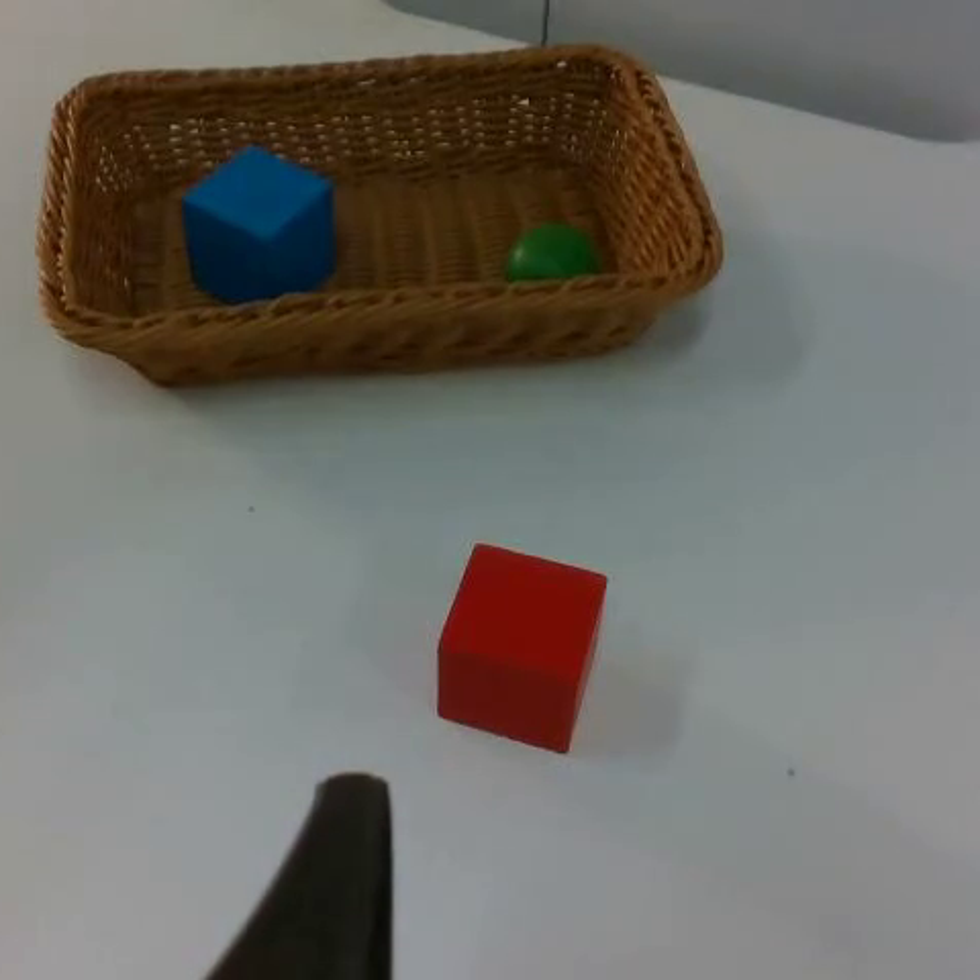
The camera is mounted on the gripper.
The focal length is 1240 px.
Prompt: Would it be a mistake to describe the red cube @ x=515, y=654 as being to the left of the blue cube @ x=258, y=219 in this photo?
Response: yes

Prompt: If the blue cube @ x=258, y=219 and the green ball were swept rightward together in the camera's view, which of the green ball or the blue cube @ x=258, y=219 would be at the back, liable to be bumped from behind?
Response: the blue cube

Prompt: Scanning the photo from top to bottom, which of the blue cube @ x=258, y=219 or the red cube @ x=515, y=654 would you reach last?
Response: the red cube

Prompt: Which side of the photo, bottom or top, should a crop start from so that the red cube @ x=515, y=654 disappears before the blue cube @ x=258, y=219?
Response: bottom

